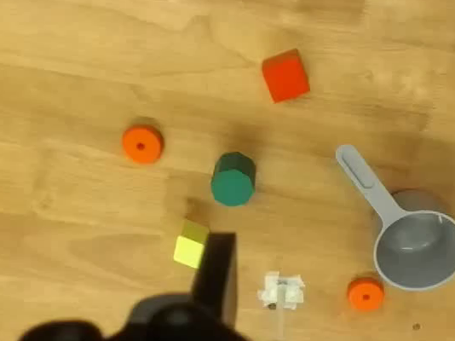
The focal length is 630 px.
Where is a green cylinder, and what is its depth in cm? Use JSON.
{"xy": [233, 186], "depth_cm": 54.7}
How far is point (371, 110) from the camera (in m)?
0.57
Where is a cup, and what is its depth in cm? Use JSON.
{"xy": [420, 268], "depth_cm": 61.9}
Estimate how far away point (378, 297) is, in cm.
64.9
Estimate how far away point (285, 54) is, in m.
0.54
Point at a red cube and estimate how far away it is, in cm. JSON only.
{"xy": [285, 75], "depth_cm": 52.3}
